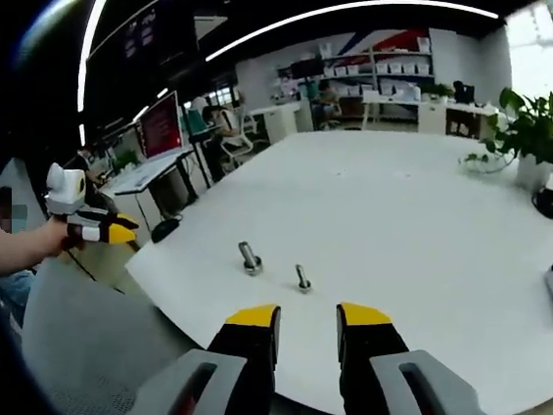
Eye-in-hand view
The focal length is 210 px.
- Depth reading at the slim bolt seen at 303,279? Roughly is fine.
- ~31 cm
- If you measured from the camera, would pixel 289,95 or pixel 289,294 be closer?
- pixel 289,294
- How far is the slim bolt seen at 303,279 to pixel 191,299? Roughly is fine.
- ~23 cm
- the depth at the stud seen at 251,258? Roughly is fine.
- ~36 cm
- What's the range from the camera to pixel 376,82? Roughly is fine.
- ~401 cm
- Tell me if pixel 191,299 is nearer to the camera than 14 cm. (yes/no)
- no
